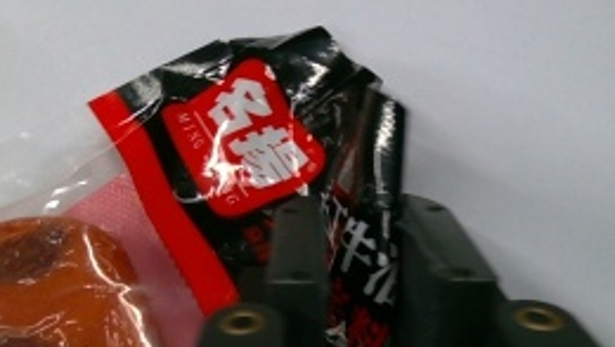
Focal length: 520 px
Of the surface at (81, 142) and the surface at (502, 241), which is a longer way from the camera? the surface at (81, 142)
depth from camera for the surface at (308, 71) 4.8 inches
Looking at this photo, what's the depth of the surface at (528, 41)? 5.7 inches
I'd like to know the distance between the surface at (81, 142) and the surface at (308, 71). 2.9 inches
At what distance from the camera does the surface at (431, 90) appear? 5.5 inches
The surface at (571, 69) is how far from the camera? 5.4 inches
